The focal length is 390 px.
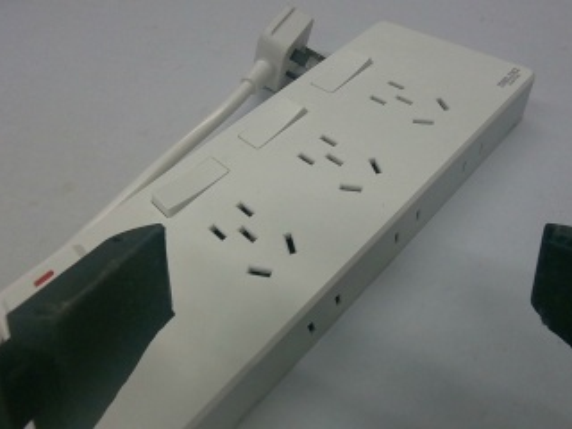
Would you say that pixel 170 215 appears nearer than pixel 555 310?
No

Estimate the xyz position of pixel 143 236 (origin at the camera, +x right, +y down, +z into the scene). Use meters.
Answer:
(-0.029, 0.005, 0.081)

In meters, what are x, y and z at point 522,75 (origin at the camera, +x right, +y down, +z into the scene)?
(0.100, -0.059, 0.156)

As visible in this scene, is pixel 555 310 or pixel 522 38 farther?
pixel 522 38

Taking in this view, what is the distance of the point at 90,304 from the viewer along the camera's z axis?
0.217 feet

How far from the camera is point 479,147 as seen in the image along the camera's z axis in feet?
0.498

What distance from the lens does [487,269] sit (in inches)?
5.34

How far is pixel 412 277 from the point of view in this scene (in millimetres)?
139

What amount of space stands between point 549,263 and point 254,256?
0.083 metres

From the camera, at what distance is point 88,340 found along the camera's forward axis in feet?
0.218

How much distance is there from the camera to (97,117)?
238 millimetres

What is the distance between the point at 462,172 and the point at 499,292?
0.049 metres

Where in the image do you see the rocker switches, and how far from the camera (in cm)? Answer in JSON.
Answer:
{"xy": [270, 124], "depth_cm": 16.5}

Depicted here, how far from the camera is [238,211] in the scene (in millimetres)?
141

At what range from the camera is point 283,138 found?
16.0 cm

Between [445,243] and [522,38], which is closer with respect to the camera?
[445,243]

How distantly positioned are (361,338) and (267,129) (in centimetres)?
9.1

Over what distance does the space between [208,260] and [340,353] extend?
0.177 ft
